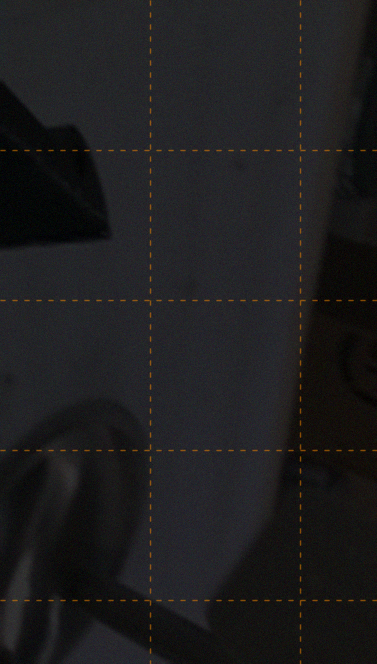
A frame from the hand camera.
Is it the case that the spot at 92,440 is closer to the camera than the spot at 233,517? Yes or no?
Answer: yes
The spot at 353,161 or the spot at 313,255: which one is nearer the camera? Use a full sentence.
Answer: In this photo, of the spot at 353,161 and the spot at 313,255, the one closer to the camera is the spot at 313,255.
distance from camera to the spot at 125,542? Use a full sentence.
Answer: The camera is separated from the spot at 125,542 by 0.355 m.
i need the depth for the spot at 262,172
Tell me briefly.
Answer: The spot at 262,172 sits 0.381 m from the camera.
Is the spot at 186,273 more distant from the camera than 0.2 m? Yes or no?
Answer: yes
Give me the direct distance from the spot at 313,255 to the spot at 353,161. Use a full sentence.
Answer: The real-world distance between the spot at 313,255 and the spot at 353,161 is approximately 0.720 m.
